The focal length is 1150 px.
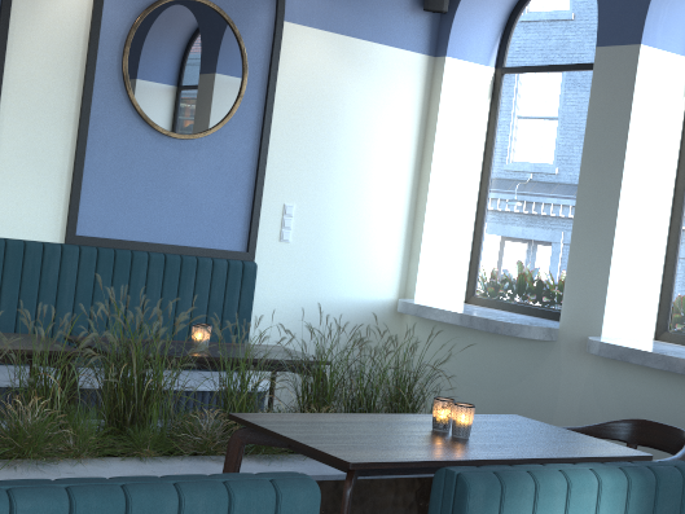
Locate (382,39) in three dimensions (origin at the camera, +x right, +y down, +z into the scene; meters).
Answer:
(0.27, -1.46, 7.71)

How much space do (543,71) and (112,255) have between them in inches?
127

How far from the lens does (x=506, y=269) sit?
26.3 ft

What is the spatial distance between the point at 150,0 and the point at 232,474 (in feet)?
15.9

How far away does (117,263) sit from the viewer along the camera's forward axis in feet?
21.6

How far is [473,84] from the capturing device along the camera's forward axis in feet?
26.6

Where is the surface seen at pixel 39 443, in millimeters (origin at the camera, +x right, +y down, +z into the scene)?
(-1073, 661, 4009)

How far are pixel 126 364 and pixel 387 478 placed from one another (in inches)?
47.2

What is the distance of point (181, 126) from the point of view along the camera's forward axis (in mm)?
6833

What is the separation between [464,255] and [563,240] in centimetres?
84

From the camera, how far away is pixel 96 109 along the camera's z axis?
6494 mm

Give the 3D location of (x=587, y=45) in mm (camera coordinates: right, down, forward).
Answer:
(1588, -1377, 7613)

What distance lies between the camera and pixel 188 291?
6.90 m

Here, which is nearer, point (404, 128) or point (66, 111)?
point (66, 111)

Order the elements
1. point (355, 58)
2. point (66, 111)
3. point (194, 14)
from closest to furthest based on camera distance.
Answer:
point (66, 111) < point (194, 14) < point (355, 58)

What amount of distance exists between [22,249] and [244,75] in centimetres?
178

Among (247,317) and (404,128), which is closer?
(247,317)

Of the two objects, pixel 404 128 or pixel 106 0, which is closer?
pixel 106 0

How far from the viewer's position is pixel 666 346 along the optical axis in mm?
6610

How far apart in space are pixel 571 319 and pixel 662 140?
117 centimetres

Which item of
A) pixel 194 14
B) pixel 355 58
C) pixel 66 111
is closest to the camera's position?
pixel 66 111

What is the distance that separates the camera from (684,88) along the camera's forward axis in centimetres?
694

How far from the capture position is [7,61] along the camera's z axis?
242 inches
